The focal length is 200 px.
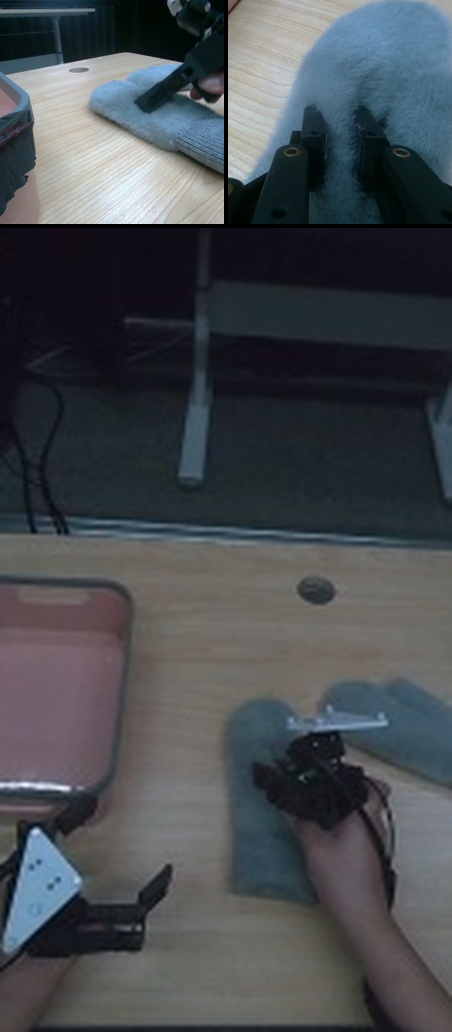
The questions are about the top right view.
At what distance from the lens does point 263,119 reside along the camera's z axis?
0.135 meters

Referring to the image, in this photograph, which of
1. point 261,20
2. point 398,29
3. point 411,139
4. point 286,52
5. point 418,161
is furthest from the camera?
point 261,20

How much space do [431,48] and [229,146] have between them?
5.41 inches

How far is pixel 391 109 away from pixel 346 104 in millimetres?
23

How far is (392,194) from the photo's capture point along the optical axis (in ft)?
0.209

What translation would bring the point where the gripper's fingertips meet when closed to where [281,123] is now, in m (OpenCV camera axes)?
(-0.033, -0.001, 0.017)

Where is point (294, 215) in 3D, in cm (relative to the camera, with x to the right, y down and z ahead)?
(-1.1, 2.4, 4.6)

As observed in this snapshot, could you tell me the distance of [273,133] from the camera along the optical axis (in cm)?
13.0

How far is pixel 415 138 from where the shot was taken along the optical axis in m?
0.095

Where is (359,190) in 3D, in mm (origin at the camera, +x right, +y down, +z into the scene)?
(8, 33, 85)

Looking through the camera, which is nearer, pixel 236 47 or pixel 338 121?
pixel 338 121

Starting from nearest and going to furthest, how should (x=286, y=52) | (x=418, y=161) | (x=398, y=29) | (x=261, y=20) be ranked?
(x=418, y=161) → (x=398, y=29) → (x=286, y=52) → (x=261, y=20)

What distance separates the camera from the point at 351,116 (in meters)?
0.097

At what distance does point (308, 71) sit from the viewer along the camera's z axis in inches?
4.35

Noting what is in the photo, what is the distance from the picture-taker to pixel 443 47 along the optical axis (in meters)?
0.119

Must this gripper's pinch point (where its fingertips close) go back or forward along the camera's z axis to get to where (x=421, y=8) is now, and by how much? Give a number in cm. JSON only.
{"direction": "forward", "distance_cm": 1.8}

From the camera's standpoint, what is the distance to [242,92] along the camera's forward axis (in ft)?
0.482

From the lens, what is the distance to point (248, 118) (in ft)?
0.449

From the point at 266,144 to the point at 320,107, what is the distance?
0.054m

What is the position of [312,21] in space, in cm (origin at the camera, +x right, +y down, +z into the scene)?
(-2.4, -7.6, 17.0)

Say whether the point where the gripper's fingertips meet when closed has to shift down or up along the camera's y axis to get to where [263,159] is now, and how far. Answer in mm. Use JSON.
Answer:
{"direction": "down", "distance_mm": 20}

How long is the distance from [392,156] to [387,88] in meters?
0.042

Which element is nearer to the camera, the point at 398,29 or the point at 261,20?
the point at 398,29

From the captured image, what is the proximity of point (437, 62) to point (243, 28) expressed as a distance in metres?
0.162

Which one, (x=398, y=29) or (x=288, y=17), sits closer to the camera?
(x=398, y=29)

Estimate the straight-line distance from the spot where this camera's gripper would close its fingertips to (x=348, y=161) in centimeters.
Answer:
2.8

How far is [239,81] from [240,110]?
0.088 feet
